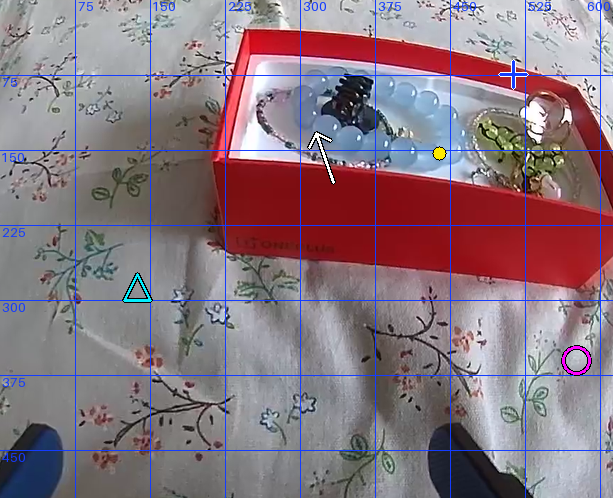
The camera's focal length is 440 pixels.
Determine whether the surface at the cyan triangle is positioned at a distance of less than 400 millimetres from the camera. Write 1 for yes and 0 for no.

1

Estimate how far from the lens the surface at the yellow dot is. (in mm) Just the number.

172

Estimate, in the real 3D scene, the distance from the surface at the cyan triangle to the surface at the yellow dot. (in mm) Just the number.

137

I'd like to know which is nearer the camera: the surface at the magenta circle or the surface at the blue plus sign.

surface at the magenta circle

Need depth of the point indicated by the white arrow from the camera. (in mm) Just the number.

172

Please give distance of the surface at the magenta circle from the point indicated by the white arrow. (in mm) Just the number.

154

